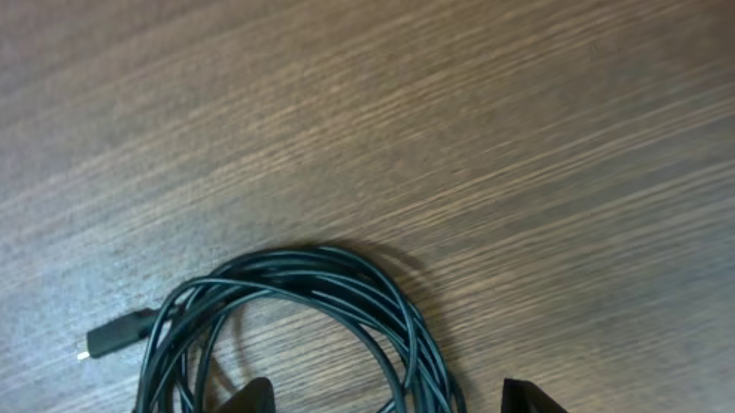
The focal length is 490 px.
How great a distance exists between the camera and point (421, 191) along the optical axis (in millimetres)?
188

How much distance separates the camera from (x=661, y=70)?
176 millimetres

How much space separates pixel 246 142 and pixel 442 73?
0.083 m

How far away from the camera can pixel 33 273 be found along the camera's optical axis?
0.697 ft

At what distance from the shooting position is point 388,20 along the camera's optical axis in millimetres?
194

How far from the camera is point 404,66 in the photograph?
7.56 inches

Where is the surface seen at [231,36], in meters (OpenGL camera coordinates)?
(-0.055, 0.070, -0.204)

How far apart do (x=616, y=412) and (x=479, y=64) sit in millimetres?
142

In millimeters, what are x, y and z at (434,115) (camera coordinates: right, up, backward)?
(26, 35, -189)

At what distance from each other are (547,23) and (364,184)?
94 millimetres

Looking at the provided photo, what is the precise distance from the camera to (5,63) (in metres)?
0.220

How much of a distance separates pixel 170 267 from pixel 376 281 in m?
0.087

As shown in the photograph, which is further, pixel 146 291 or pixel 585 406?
pixel 146 291

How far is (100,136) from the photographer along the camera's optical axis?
0.211m

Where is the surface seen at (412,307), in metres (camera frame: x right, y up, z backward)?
(0.017, -0.038, -0.178)

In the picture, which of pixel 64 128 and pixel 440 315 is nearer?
pixel 440 315

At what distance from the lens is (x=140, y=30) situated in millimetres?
210

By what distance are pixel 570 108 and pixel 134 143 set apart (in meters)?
0.177

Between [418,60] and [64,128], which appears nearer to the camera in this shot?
[418,60]

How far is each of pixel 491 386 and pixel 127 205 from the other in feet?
0.542

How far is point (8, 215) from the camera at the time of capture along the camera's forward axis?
216 millimetres
